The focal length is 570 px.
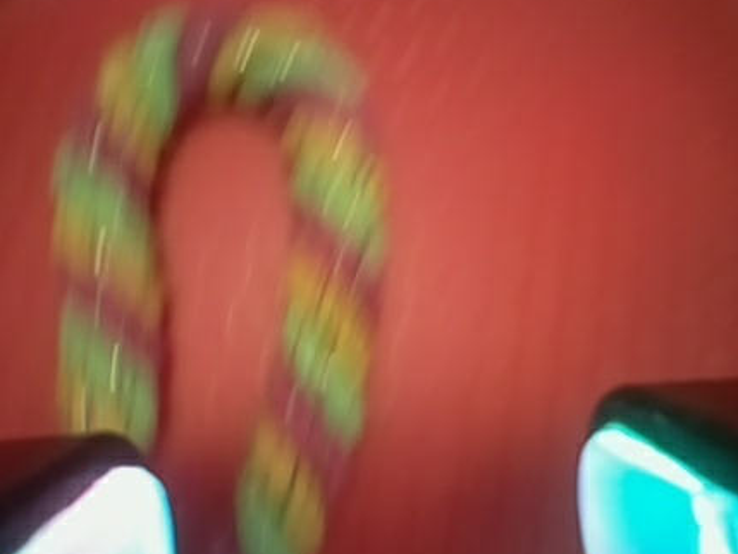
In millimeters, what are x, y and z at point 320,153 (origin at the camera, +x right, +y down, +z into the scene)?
(-11, -28, 130)

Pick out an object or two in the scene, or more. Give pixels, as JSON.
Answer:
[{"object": "rope", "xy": [325, 196]}]

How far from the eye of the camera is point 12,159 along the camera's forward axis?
12.7 centimetres

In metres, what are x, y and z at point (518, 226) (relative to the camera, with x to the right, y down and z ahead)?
(0.035, -0.012, 0.131)

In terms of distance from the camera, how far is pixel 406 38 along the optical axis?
138mm

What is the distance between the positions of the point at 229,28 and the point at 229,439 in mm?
95

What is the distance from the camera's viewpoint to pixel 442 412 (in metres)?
0.122

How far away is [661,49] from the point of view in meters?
0.142

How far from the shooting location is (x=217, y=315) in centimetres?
12.3

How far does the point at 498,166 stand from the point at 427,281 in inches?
1.29

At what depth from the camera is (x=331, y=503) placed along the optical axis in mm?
117

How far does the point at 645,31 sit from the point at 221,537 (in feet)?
0.518

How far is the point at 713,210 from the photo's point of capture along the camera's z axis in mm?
135

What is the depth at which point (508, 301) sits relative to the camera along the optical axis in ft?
0.417

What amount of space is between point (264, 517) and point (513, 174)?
0.306ft
